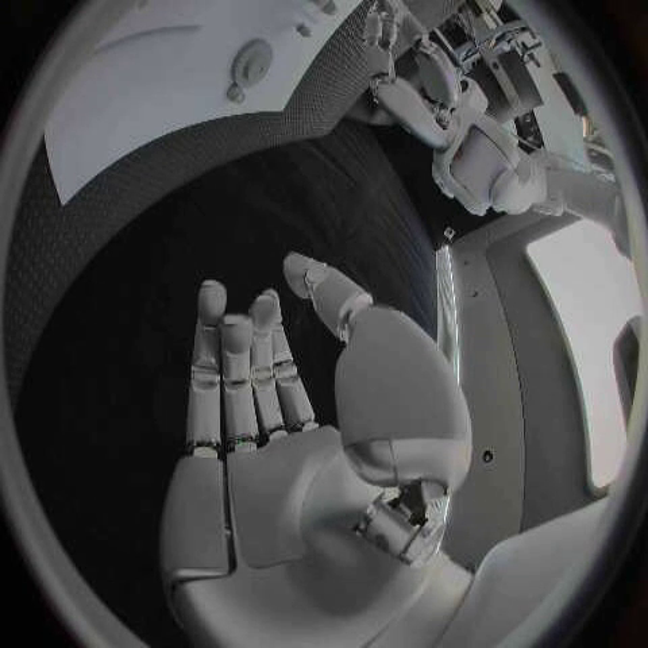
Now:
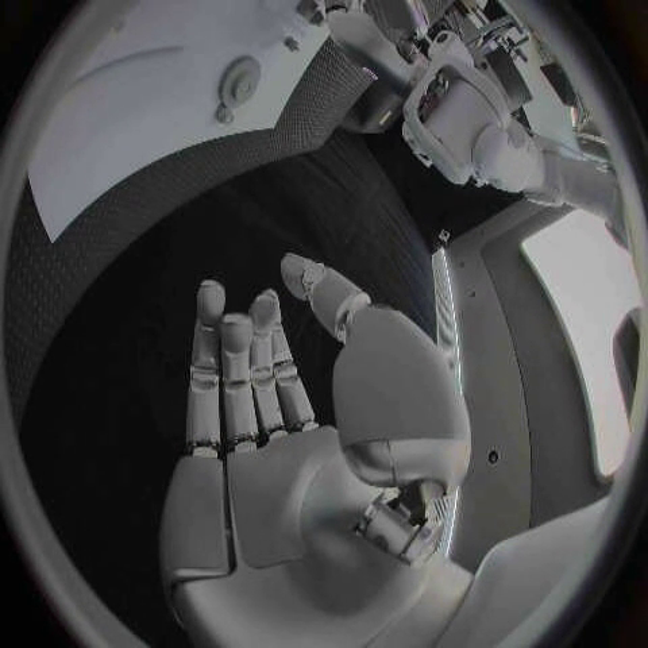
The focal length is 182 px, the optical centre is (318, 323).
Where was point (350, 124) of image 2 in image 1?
[358, 114]
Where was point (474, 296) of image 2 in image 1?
[476, 296]
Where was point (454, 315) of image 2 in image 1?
[455, 313]
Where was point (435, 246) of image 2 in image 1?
[439, 243]
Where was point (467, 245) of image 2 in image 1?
[472, 244]
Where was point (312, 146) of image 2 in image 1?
[320, 132]
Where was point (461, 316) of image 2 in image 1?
[462, 315]
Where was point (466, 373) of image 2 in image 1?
[466, 373]
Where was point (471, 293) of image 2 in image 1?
[474, 293]
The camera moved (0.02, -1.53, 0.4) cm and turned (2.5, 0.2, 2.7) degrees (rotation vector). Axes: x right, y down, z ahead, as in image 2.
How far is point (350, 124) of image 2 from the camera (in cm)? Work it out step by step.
Match in image 1: (358, 114)
Lens distortion: too large to triangulate
Depth: about 96.3 cm
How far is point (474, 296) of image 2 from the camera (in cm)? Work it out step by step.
Match in image 1: (476, 296)
Lens distortion: too large to triangulate
Depth: about 168.0 cm
